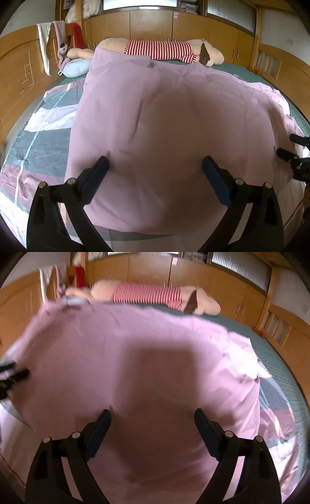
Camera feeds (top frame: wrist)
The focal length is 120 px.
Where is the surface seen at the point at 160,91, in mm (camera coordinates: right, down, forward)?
(7, -42, 153)

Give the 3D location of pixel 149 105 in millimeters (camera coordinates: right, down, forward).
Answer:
(-6, -21, 139)

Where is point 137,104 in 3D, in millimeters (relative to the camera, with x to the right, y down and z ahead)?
(-20, -21, 136)

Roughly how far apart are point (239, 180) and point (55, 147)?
362 millimetres

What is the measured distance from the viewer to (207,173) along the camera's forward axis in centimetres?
9.2

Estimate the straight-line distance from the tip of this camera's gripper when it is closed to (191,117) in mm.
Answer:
59

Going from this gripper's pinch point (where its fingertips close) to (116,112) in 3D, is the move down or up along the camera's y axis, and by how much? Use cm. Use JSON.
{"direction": "up", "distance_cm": 4.7}

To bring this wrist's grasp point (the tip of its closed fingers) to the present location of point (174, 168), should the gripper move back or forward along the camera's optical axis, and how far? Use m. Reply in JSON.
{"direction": "back", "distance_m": 0.028}

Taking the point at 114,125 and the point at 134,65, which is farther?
the point at 134,65

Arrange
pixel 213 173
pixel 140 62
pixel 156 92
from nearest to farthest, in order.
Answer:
1. pixel 213 173
2. pixel 156 92
3. pixel 140 62

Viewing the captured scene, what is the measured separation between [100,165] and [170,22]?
3.794 feet

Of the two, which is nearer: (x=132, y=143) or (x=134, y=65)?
(x=132, y=143)

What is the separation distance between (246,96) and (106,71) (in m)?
0.234

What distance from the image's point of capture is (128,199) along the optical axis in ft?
0.285

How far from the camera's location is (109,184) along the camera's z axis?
93mm

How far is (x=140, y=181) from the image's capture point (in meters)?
0.096

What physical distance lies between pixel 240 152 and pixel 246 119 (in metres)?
0.054

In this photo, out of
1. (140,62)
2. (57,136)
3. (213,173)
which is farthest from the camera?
(57,136)

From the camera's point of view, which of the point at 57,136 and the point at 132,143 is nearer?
the point at 132,143

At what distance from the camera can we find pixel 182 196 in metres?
0.089

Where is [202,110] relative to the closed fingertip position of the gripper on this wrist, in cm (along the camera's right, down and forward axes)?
(5.9, -5.0, 0.8)

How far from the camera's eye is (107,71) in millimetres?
151

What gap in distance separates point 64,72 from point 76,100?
0.414 meters

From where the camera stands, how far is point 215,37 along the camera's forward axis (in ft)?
2.760

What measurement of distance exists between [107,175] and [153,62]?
9.20 inches

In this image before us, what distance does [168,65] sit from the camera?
0.231 m

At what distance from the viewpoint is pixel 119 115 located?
0.416ft
